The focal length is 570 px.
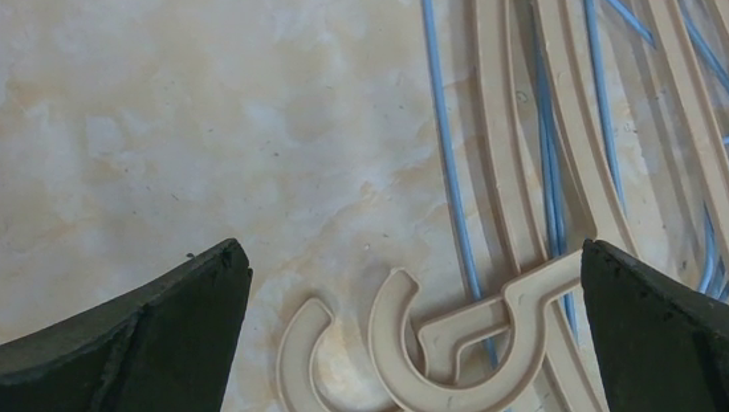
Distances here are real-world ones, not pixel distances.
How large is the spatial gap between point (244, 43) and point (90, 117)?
0.227 ft

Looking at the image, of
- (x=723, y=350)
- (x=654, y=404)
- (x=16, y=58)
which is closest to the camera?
(x=723, y=350)

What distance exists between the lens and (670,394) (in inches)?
3.75

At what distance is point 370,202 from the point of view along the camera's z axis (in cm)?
25.8

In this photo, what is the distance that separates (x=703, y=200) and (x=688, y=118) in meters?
0.049

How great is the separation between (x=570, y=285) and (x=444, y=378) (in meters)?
0.070

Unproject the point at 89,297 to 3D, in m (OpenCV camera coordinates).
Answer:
(-0.111, 0.037, 0.243)

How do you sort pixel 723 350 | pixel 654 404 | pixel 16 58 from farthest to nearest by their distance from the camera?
pixel 16 58, pixel 654 404, pixel 723 350

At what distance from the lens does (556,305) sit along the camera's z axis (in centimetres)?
26.3

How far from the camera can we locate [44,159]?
0.787 feet

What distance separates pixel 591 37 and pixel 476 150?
0.082m

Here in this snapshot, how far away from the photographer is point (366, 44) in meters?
0.256

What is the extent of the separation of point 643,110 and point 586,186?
0.205 feet

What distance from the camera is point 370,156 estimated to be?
0.258m

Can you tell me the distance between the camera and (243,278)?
0.151 m

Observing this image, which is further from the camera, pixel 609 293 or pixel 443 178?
pixel 443 178

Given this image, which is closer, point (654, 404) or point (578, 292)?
point (654, 404)

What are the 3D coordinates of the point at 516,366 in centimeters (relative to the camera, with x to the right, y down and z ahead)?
(6.7, 7.1, 25.0)

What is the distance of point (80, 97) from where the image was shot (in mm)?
241

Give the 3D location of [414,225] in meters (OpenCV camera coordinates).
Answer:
(0.023, 0.009, 0.261)

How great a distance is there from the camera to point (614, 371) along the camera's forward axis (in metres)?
0.123

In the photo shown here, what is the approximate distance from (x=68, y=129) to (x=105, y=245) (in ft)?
0.163

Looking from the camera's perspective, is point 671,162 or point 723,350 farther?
point 671,162
